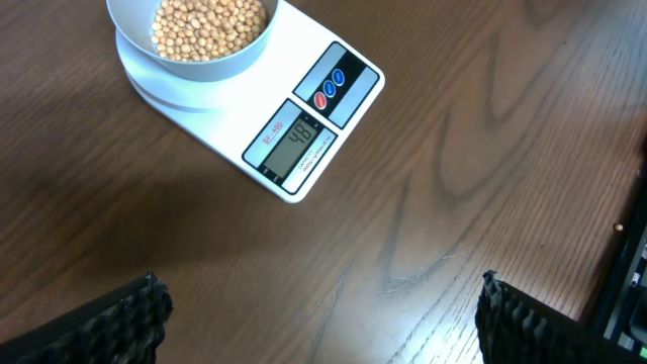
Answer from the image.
Estimate the sideways and vertical offset of the bowl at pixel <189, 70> from the gripper's line of sight. [mm] Just the number. Count right and down as positive. Answer: -95, -43
What is the forward (approach-axis) distance from the jaw tips to the scale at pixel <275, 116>? [mm] Just the number. Answer: 205
Left or right of the gripper: the display at pixel <301, 134>? Answer: left
The scale - right of the hand or not? Answer: no
